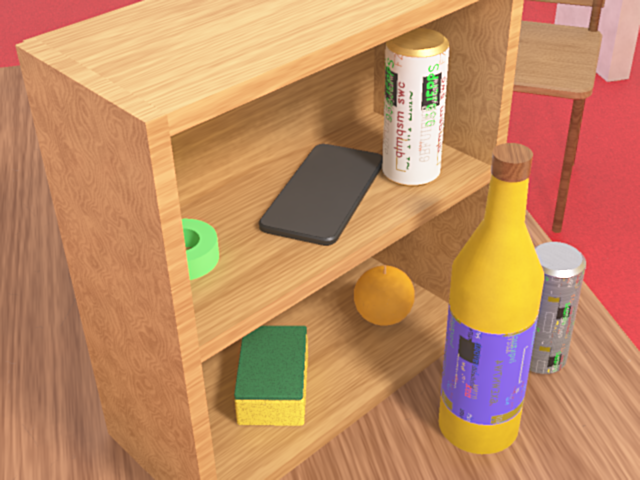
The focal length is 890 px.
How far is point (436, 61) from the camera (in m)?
0.74
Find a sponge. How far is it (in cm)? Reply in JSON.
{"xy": [272, 376], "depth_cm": 83.3}
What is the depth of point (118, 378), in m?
0.76
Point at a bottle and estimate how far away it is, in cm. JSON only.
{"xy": [492, 315], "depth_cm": 72.5}
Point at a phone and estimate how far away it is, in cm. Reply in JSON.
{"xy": [322, 195], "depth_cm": 78.9}
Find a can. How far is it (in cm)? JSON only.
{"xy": [556, 305], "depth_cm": 84.6}
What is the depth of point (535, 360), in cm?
89.3
